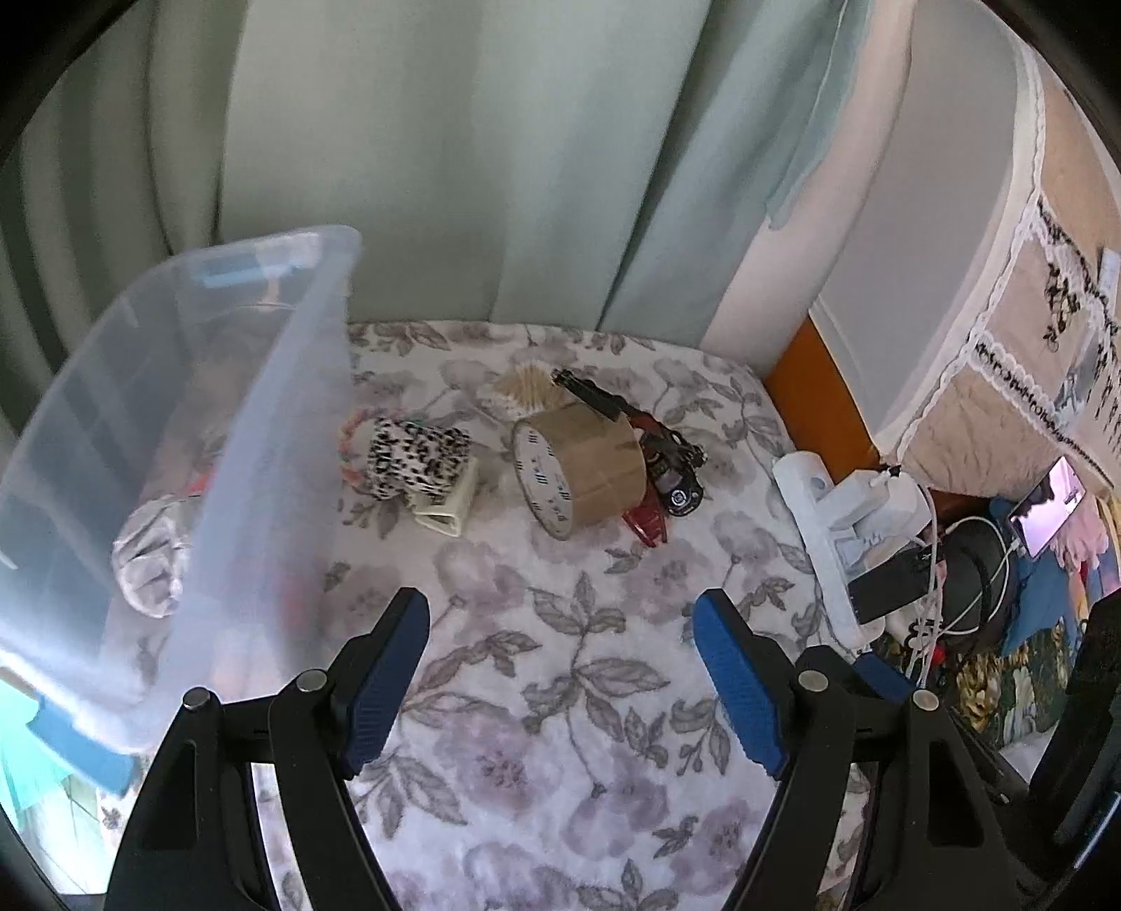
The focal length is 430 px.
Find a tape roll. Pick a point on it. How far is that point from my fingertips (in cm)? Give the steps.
Where the fingertips would meet: at (555, 595), depth ≈ 13.1 cm
Tape roll: at (578, 463), depth ≈ 24.9 cm
Ahead = object depth − fingertip depth = 24.9 − 13.1 = 11.8 cm
Right of the fingertips ≈ 1.3 cm
Down from the fingertips ≈ -4.6 cm
Distance = √(ahead² + right² + down²) = √(11.8² + 1.3² + (-4.6)²) = 12.7 cm
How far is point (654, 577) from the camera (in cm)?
29.6
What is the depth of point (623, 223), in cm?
31.1
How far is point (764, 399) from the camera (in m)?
0.45
